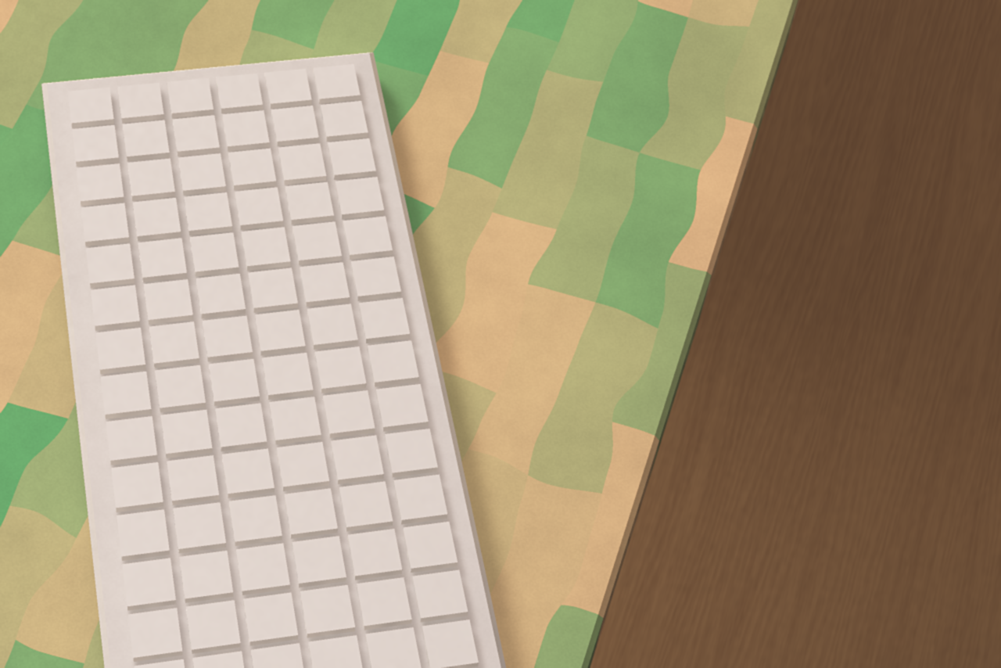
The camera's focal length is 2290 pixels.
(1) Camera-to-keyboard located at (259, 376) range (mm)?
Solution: 813
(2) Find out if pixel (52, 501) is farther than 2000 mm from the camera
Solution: no
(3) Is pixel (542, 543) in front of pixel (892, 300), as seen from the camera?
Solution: yes
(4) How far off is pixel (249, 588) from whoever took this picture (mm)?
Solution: 761
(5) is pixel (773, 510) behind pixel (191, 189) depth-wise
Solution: yes
